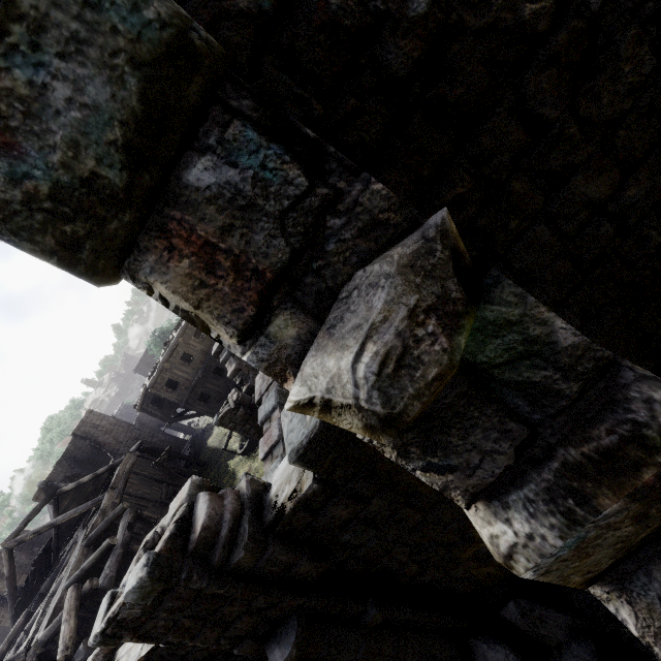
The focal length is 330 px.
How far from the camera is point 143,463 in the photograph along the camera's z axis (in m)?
24.3

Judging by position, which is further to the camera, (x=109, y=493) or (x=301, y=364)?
(x=109, y=493)

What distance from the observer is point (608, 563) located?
118cm

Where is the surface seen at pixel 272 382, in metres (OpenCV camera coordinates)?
(-1.58, 1.41, 8.95)

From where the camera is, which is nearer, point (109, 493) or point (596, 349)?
point (596, 349)

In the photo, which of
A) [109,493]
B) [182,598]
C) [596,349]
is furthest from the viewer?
[109,493]

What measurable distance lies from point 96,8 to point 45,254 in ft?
2.17

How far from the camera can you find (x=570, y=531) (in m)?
1.04

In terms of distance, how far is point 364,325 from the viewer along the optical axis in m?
0.89

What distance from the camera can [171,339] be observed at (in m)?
28.2

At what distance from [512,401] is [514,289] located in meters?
0.38

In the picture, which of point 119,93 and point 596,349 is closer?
point 119,93

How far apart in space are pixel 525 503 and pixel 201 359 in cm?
2848

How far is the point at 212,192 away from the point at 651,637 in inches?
86.0

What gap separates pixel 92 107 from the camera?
888 millimetres

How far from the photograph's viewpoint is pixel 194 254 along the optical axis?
3.56 feet

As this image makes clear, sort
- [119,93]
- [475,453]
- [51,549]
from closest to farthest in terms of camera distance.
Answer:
[119,93], [475,453], [51,549]

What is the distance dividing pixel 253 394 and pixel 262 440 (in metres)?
10.6

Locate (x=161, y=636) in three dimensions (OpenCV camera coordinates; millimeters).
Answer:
(-2001, 3628, 3916)

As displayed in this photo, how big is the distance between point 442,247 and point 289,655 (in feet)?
17.1

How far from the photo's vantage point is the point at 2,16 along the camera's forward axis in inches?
30.9

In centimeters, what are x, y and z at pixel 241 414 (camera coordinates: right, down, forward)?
(-403, 380, 1492)

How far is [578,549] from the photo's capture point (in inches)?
42.7
